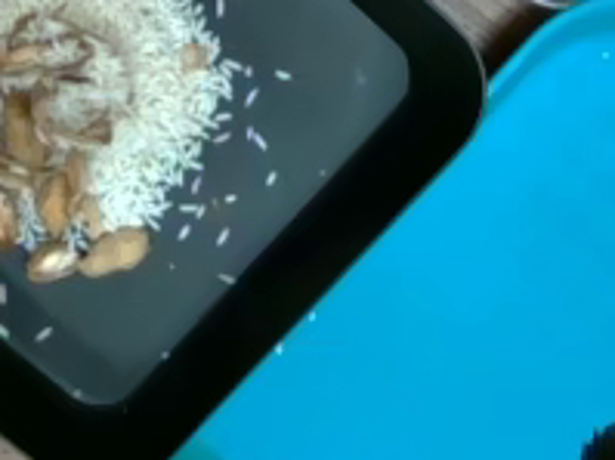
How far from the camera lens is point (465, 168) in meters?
0.359

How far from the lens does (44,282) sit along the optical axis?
33.9 cm

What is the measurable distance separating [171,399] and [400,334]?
0.274 feet

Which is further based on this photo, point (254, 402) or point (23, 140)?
point (254, 402)

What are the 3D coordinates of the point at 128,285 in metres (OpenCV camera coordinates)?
(-0.062, 0.019, 0.346)

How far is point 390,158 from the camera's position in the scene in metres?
0.344

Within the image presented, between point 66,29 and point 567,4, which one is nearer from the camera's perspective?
point 66,29

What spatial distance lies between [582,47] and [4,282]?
210 millimetres

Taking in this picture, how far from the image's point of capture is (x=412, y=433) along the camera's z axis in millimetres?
383

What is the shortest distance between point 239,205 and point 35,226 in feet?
0.228

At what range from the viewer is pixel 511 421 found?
1.275 feet

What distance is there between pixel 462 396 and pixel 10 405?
159 mm

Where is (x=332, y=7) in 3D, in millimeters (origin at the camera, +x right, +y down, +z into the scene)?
(8, -73, 333)

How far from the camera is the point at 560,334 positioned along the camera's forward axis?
383 mm

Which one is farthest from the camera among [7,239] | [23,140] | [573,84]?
[573,84]

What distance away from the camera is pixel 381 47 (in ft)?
1.116

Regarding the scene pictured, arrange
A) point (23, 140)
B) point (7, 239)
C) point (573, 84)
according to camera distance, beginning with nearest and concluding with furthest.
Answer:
point (23, 140), point (7, 239), point (573, 84)

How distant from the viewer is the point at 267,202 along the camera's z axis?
1.139 ft

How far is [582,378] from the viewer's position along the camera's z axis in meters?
0.389

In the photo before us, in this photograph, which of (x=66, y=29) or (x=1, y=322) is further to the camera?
(x=1, y=322)

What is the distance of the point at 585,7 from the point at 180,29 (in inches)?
5.10

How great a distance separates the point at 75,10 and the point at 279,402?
0.513 feet

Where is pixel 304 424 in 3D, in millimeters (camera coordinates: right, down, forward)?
(-3, 68, 374)
